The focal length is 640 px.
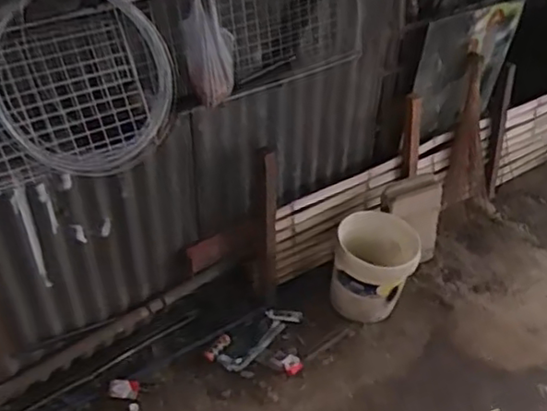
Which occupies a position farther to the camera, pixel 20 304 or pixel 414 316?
pixel 414 316

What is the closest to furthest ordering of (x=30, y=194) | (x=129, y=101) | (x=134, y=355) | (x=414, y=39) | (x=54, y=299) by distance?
(x=129, y=101), (x=30, y=194), (x=54, y=299), (x=134, y=355), (x=414, y=39)

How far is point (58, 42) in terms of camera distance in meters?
1.572

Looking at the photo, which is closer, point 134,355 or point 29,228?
point 29,228

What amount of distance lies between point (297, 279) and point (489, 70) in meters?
1.225

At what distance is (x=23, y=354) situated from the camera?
6.007 feet

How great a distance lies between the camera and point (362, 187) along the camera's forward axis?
2.462 m

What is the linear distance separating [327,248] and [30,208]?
109.6 cm

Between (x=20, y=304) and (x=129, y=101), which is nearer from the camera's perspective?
(x=129, y=101)

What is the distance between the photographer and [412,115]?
8.215 feet

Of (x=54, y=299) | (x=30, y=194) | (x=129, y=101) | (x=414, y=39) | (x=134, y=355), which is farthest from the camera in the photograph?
(x=414, y=39)

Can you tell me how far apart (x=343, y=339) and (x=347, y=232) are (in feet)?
1.253

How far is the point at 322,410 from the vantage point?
199.6 cm

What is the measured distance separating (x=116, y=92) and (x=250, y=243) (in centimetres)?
79.3

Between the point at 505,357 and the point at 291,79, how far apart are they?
3.997 ft

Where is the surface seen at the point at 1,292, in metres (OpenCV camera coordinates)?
(-0.745, 0.245, 1.810)

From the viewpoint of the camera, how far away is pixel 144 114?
162.9 cm

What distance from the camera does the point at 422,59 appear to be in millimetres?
2430

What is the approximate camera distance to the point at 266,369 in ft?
7.015

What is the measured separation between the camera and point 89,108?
1.574 m

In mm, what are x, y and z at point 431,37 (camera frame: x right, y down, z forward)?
(591, -619, 2409)

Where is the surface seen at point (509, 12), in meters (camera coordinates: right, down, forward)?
(0.958, -0.773, 2.601)

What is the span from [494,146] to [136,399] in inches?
72.94
